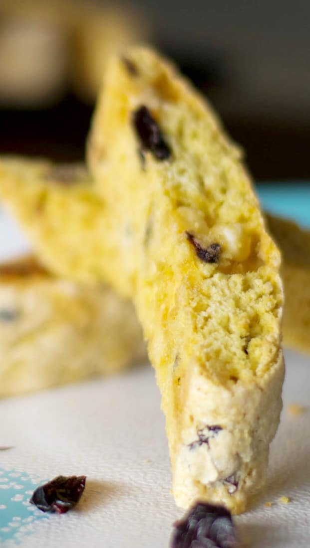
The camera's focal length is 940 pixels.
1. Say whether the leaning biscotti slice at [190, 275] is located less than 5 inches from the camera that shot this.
No
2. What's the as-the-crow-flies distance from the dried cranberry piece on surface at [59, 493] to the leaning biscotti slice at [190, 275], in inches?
Approx. 2.1 inches
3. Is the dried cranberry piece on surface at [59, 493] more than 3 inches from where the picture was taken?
Yes
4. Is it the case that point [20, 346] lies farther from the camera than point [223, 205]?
Yes
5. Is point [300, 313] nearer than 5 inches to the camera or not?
No
